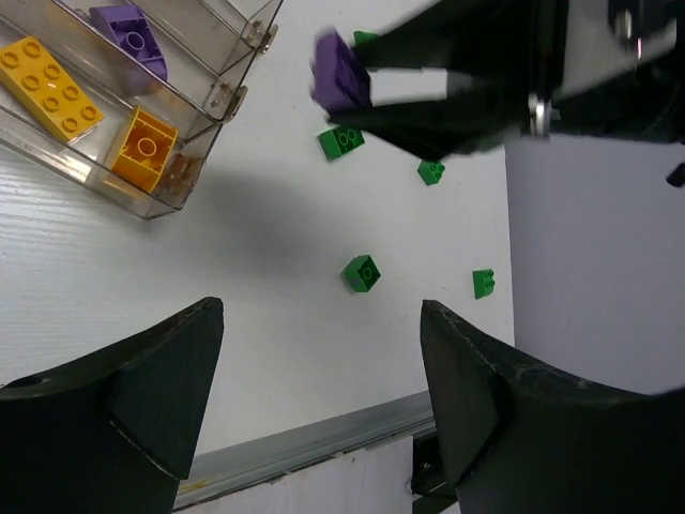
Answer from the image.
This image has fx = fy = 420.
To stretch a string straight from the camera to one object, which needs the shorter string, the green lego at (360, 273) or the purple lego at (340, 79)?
The purple lego.
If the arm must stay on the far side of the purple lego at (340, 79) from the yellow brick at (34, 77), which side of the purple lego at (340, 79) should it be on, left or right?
Right.
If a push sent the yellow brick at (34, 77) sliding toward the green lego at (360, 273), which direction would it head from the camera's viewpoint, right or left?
Right.
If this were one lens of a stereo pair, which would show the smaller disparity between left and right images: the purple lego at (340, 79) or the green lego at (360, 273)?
The green lego.
